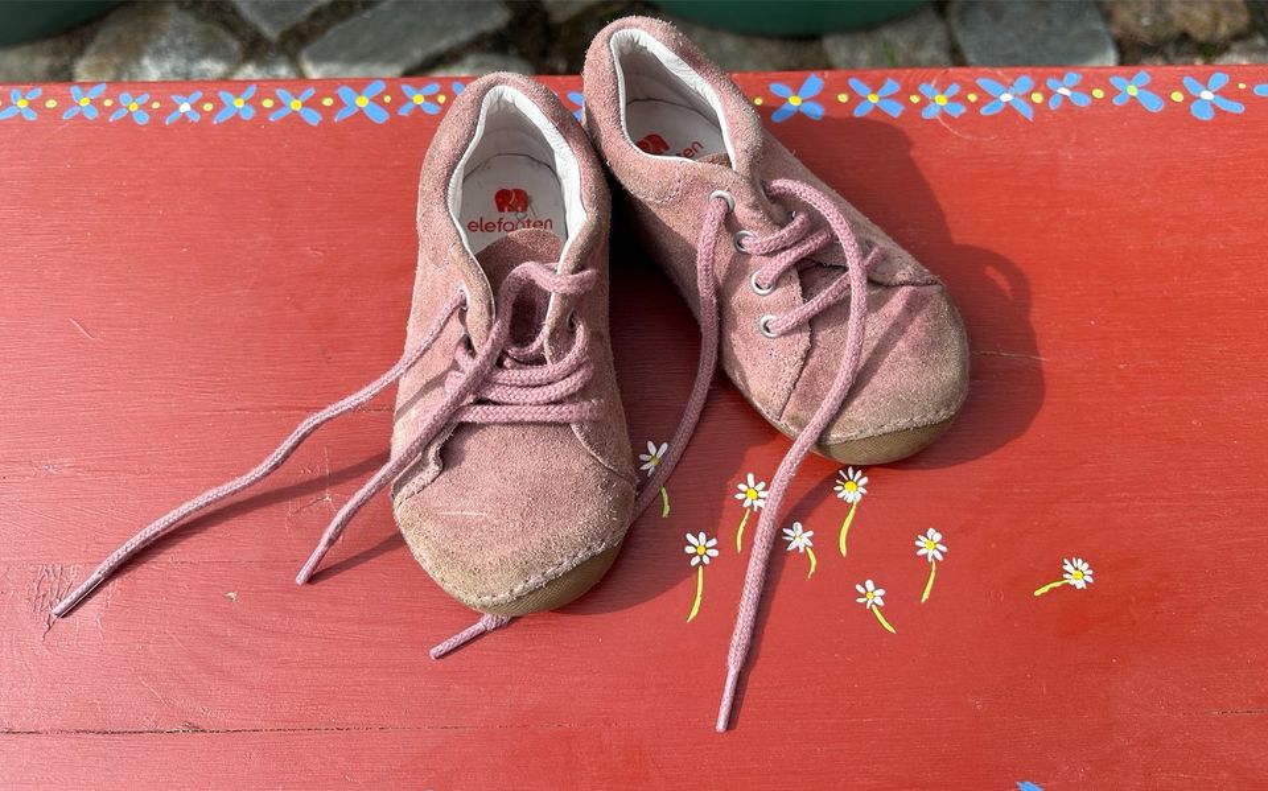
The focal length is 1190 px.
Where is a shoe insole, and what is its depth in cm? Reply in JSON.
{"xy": [510, 200], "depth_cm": 33.9}
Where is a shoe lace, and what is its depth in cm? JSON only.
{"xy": [772, 325], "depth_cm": 31.6}
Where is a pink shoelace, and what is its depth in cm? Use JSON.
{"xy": [465, 399], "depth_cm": 30.0}
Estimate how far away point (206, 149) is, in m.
0.38
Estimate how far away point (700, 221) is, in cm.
31.6
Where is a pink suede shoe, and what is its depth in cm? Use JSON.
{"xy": [774, 271], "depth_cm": 31.3}
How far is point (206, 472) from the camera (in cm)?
33.0
